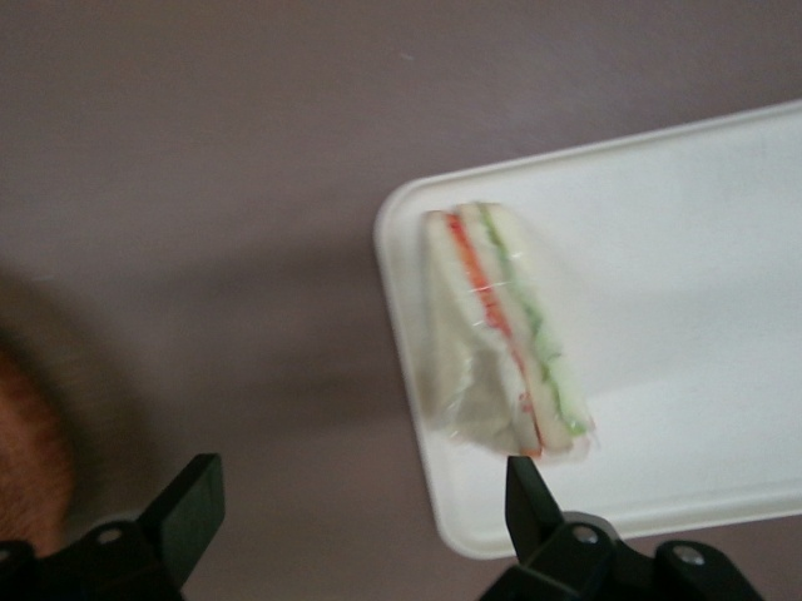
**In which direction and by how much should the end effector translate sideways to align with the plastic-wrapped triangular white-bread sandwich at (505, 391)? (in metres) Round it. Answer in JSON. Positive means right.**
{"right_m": 0.06}

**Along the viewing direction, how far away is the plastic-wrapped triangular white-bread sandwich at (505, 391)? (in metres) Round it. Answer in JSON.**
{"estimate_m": 0.25}

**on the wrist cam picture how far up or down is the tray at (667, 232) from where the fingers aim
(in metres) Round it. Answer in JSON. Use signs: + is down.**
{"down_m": -0.07}

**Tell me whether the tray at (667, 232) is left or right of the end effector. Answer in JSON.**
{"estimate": "right"}

